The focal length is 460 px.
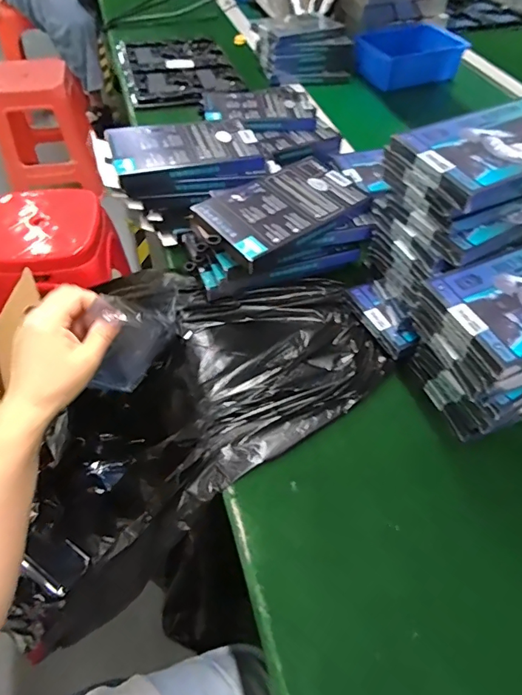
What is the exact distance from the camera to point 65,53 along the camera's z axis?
1819 millimetres

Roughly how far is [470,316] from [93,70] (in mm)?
2112

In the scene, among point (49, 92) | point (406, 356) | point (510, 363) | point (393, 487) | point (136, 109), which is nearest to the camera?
point (510, 363)

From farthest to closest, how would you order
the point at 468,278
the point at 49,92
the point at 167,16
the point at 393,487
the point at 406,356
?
1. the point at 49,92
2. the point at 167,16
3. the point at 406,356
4. the point at 393,487
5. the point at 468,278

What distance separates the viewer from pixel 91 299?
16.22 inches

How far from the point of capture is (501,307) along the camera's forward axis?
35.5 centimetres

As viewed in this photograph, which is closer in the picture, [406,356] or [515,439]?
[515,439]

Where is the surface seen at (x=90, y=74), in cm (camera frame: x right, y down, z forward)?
(-71.8, -115.0, 191.6)

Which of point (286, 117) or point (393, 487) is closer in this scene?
point (393, 487)

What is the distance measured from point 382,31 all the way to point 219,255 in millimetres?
798

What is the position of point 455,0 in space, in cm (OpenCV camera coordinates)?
(55.8, -99.6, 130.7)

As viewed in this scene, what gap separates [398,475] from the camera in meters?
0.42

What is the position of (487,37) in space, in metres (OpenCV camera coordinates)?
(0.591, -0.812, 1.192)

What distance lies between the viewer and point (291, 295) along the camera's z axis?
51.3 cm

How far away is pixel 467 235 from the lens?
0.39 m

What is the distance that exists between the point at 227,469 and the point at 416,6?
42.24 inches

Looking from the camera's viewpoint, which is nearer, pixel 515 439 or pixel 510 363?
pixel 510 363

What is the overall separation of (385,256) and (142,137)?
30.7 cm

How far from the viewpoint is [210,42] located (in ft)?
3.26

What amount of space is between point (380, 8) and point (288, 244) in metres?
0.84

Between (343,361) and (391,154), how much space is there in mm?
201

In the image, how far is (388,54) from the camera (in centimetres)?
91.9

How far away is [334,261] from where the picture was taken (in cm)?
50.7
